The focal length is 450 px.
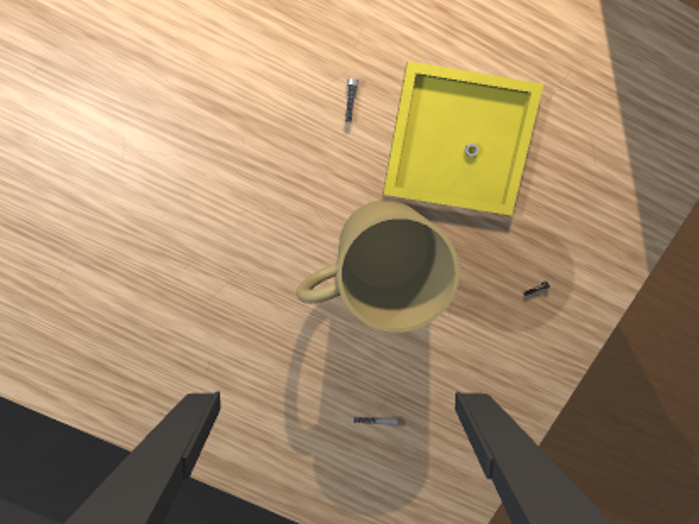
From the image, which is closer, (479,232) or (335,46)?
(335,46)

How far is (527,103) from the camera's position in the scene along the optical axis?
0.367 m

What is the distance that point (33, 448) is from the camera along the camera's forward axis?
0.659m

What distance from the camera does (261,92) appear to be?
1.213 ft

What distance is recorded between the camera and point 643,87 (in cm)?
37.3

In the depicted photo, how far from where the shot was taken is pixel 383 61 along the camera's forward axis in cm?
36.6

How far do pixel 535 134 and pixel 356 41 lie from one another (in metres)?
0.167

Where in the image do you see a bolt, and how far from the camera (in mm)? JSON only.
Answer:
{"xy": [351, 98], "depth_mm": 365}

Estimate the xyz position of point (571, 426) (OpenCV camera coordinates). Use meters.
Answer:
(0.704, 0.523, 1.476)

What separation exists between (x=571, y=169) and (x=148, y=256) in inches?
14.75

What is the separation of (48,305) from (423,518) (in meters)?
0.416

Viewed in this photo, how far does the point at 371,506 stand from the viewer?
0.459 m

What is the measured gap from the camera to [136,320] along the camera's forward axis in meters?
0.413

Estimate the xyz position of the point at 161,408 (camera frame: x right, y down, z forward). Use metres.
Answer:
(-0.181, 0.140, 0.433)

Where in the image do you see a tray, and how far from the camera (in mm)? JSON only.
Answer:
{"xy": [454, 124], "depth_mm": 374}

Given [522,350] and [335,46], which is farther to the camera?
[522,350]

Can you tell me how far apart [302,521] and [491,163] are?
392mm

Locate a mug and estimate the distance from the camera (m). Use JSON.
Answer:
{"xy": [390, 269], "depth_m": 0.401}

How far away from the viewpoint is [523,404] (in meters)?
0.435
